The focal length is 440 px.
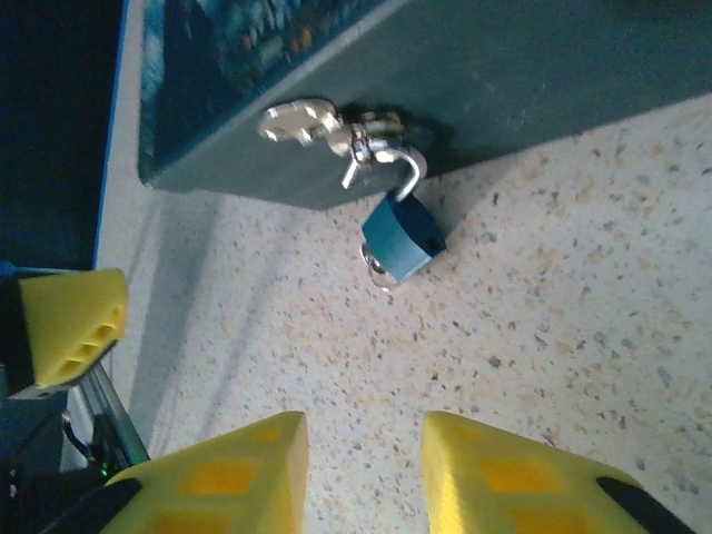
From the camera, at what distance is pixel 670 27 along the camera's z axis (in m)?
0.072

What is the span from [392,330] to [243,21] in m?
0.107

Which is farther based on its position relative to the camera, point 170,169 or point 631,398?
point 170,169

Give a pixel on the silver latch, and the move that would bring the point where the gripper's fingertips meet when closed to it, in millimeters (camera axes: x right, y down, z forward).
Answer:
(298,120), offset (-14, -67, 2)

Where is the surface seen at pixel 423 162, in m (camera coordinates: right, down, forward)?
(0.017, -0.028, 0.112)

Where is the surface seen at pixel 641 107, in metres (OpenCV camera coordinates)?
(0.065, -0.038, 0.099)

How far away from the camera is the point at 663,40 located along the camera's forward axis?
0.076 m

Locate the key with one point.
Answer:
(383, 270)

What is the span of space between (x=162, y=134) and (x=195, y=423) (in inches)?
8.44

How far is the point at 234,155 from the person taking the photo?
4.62 inches

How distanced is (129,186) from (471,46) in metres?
0.466

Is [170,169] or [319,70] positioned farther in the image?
[170,169]

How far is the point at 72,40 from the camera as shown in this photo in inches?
21.90

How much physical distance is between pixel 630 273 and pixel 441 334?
5.8 centimetres

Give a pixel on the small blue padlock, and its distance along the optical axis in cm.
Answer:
[403, 243], 13.3 cm

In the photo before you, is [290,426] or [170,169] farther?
[170,169]

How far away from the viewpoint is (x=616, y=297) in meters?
0.104

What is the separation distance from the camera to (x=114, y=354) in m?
0.460

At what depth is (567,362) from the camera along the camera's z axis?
0.112 metres

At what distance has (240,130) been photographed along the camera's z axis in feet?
0.334
